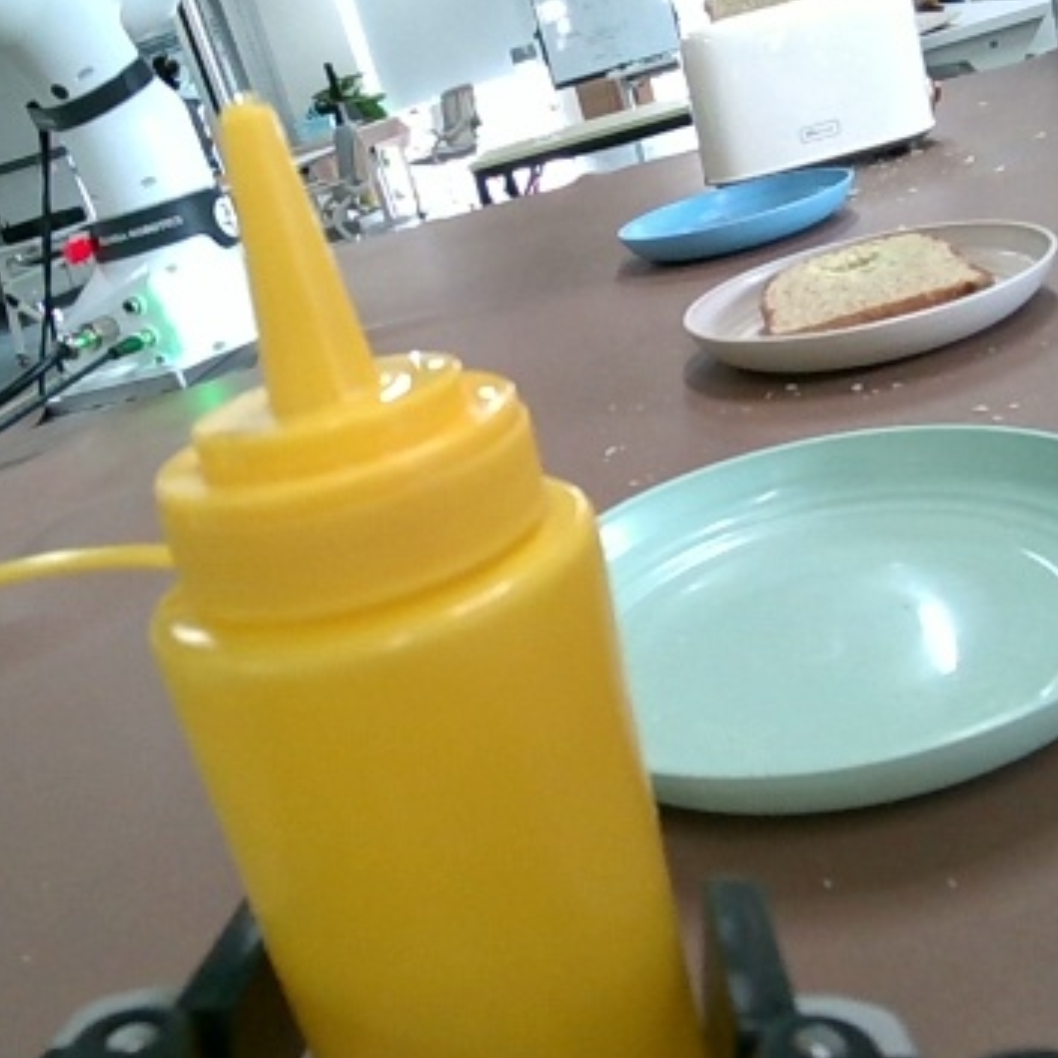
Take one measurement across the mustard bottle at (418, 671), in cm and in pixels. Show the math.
True span ≈ 4.0 cm
Endpoints: (182, 721), (613, 631)
Span in the image = sqrt((613 - 182)^2 + (721 - 631)^2) = 440 px
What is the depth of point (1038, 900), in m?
0.23
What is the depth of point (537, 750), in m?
0.10
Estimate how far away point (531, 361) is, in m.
0.76
